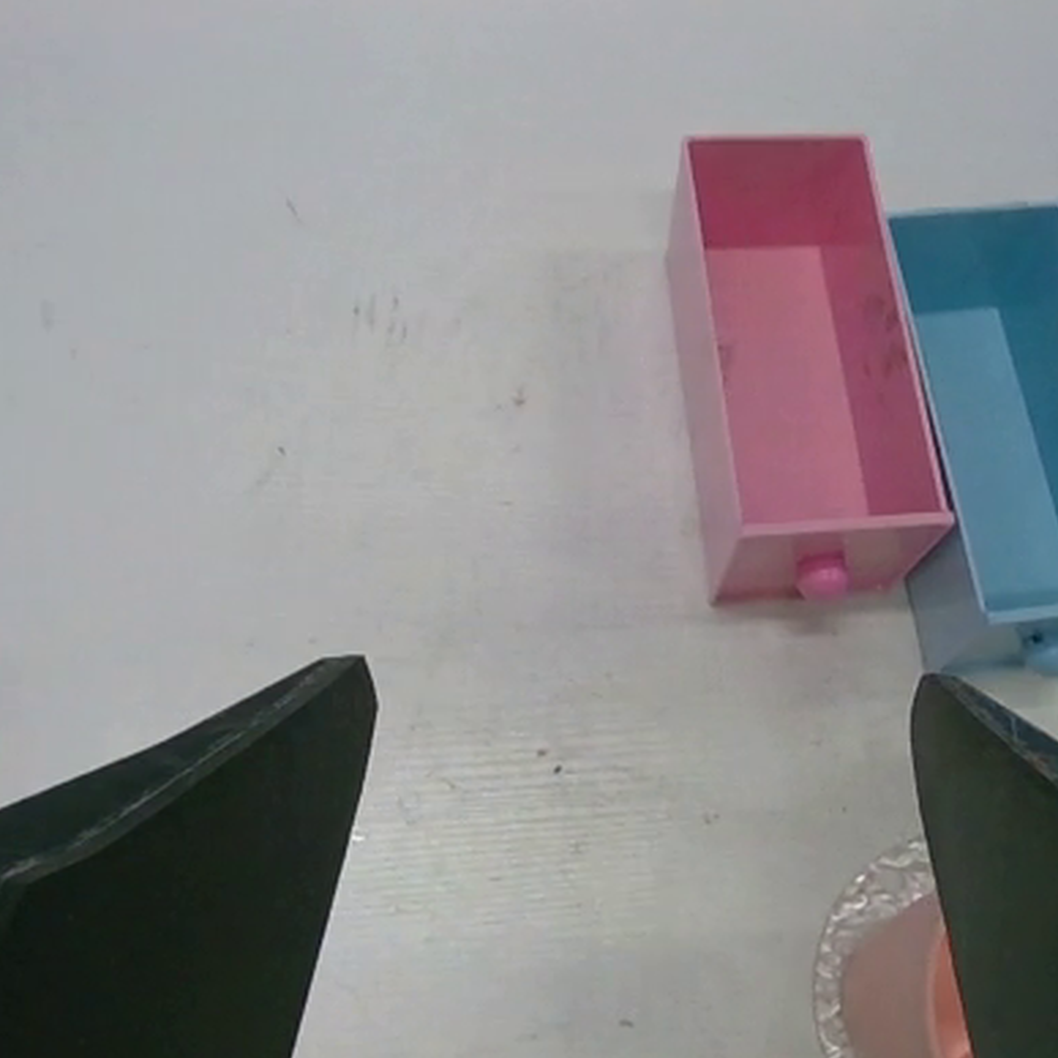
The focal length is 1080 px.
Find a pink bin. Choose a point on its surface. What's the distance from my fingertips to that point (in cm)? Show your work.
Where the fingertips would meet: at (637, 692), depth ≈ 14.9 cm
Pink bin: at (822, 494), depth ≈ 43.8 cm
Forward = object depth - fingertip depth = 43.8 - 14.9 = 28.9 cm
Right of the fingertips ≈ 6.6 cm
Down from the fingertips ≈ -4.7 cm
Straight-line distance = sqrt(forward^2 + right^2 + down^2) = sqrt(28.9^2 + 6.6^2 + (-4.7)^2) = 30.0 cm
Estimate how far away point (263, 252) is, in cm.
45.2
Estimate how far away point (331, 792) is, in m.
0.133
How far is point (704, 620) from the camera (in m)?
0.418
